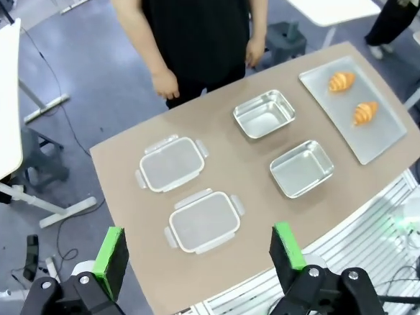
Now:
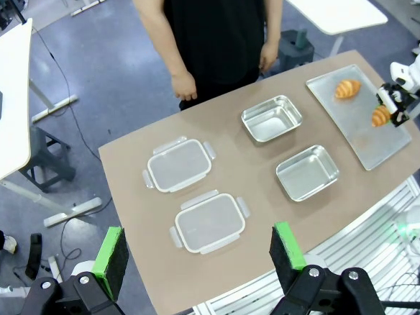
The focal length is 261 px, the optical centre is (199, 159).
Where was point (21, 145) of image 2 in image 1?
[12, 148]
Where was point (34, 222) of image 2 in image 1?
[30, 224]
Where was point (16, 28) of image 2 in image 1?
[4, 28]
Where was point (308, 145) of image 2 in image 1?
[302, 140]
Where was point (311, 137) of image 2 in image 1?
[304, 132]
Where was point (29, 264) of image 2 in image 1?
[26, 266]
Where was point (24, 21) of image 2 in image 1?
[12, 22]
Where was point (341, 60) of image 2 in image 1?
[334, 52]
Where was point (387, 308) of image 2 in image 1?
[385, 303]
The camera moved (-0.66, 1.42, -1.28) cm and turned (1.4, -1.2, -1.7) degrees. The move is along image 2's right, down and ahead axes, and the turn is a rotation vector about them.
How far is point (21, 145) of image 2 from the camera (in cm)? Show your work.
Same point in image 1: (12, 148)
Lens distortion: too large to triangulate
Depth by eye ≈ 90.8 cm
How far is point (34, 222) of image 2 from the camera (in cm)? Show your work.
Same point in image 1: (30, 224)
Lens distortion: too large to triangulate
Depth by eye ≈ 168.1 cm
